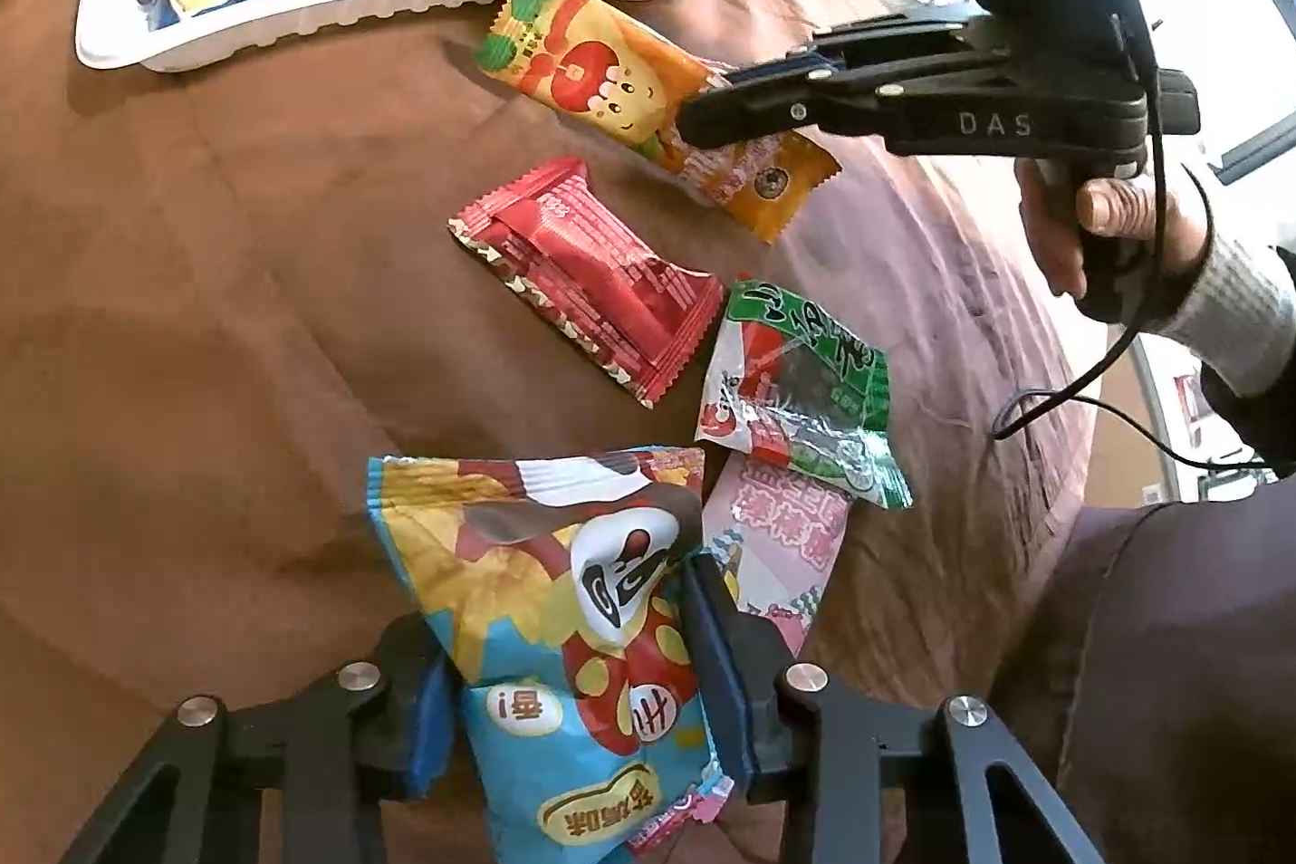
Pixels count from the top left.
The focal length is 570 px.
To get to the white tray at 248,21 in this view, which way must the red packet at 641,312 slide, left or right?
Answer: Left.
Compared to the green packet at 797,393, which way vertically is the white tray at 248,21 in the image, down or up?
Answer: Up.
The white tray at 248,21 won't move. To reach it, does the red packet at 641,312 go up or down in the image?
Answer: Up.
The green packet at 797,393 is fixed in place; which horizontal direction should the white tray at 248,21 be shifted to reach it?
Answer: Right.
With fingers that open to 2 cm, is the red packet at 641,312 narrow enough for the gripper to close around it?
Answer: No.
